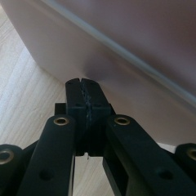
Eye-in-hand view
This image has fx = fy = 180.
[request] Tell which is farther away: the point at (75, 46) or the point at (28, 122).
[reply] the point at (28, 122)
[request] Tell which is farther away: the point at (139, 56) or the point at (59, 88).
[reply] the point at (59, 88)
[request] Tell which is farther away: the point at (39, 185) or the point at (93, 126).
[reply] the point at (93, 126)
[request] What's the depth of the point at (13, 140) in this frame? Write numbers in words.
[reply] sixteen centimetres
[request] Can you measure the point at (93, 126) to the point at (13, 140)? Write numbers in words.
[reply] eleven centimetres
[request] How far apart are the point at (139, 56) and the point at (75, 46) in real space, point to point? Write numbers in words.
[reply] three centimetres
